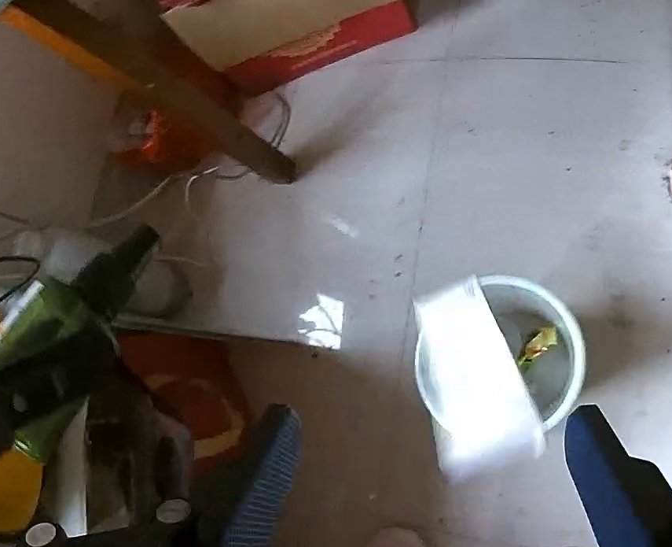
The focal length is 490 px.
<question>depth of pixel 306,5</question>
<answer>about 0.721 m</answer>
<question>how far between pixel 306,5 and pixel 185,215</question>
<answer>about 0.470 m</answer>
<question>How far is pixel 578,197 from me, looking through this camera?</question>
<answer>about 0.627 m</answer>
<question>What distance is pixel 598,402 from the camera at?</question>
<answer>about 0.560 m</answer>
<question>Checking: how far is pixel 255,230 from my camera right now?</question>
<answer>about 0.871 m</answer>
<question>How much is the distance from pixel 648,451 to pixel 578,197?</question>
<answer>about 0.376 m</answer>
